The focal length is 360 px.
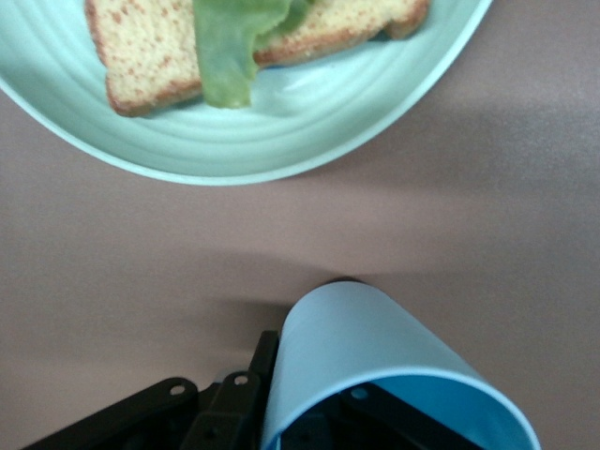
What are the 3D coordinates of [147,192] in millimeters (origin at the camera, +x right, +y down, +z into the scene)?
(-70, -16, 164)

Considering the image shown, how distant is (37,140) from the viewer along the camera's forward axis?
16.0 cm

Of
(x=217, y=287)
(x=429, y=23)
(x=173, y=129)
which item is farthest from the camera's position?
(x=217, y=287)

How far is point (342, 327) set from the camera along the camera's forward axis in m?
0.12

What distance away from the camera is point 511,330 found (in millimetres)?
171

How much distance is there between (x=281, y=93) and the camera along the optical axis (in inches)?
5.59

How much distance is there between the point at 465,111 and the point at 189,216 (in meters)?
0.13

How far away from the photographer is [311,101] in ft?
0.46

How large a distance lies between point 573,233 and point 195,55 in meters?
0.17

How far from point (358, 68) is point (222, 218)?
0.279ft

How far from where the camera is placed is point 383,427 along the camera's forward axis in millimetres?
96

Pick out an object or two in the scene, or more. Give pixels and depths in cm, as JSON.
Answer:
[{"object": "green plate", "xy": [310, 131], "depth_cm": 13.9}]

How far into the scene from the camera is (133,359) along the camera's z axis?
0.19 meters

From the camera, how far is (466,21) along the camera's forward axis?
0.376 feet

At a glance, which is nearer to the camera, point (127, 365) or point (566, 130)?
point (566, 130)

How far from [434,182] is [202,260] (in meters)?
0.11

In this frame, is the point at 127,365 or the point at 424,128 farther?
the point at 127,365

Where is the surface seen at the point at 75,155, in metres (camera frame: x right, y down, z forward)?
(-0.102, -0.033, 0.161)
